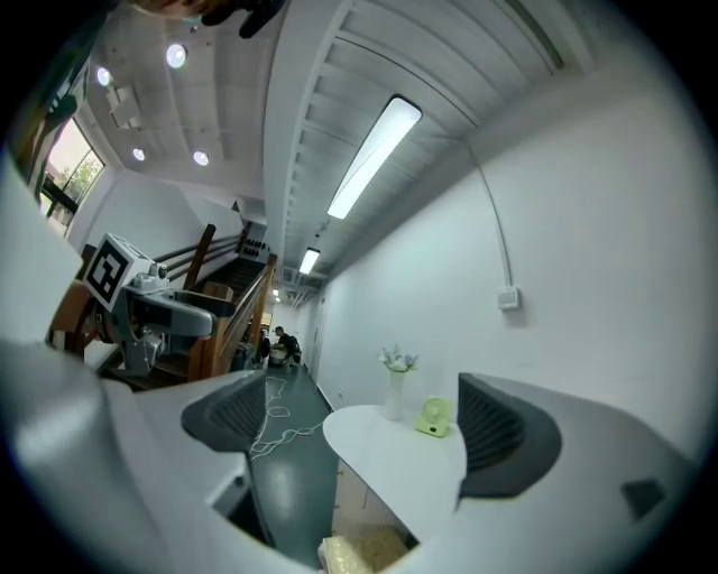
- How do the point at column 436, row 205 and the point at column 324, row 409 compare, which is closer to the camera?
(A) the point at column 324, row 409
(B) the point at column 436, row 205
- B
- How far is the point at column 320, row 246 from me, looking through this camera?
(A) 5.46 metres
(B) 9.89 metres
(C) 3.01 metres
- C
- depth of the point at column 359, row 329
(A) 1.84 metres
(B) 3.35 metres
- A
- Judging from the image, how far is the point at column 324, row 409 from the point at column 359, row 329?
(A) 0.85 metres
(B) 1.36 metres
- B
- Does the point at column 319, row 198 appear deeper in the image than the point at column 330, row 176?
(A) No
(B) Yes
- B
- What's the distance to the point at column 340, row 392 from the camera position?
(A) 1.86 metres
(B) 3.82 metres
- A
